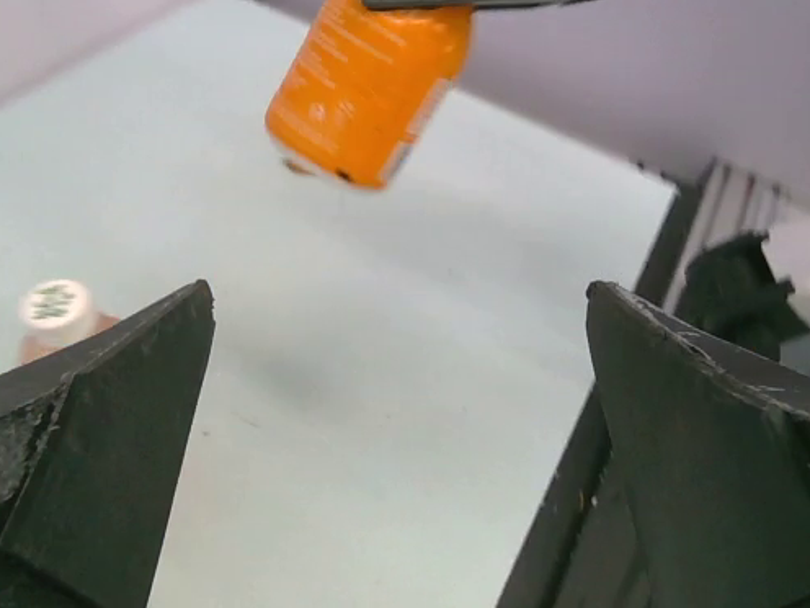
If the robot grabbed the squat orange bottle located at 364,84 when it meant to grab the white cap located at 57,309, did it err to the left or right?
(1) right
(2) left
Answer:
(1) right
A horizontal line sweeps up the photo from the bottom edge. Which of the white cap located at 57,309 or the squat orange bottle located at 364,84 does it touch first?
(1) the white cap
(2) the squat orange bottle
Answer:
(1) the white cap
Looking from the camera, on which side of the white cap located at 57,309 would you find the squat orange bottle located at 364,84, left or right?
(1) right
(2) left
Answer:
(1) right
